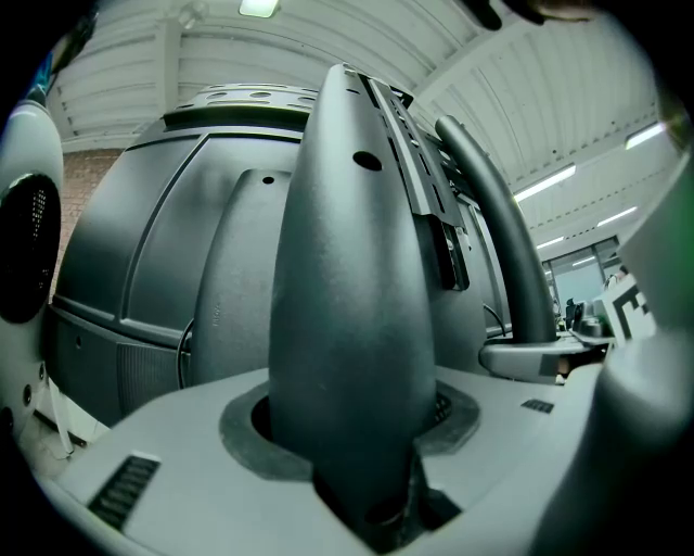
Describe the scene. A fisheye view looks up past a smooth, dark upright set into a pale base with a dark collar. Large dark panels, another upright and a curved dark tube stand behind it. Above is a white ribbed ceiling with bright strip lights, and part of a brick wall shows on the left.
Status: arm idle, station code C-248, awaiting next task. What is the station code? The station code is C-248.
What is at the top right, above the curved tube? It is a white ribbed ceiling with strip lights.
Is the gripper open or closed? It's not clear from this view whether the gripper is open or closed.
Find the distance between the spot at (329, 210) and the camera. I need it in cm. Return JSON. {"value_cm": 7.3}
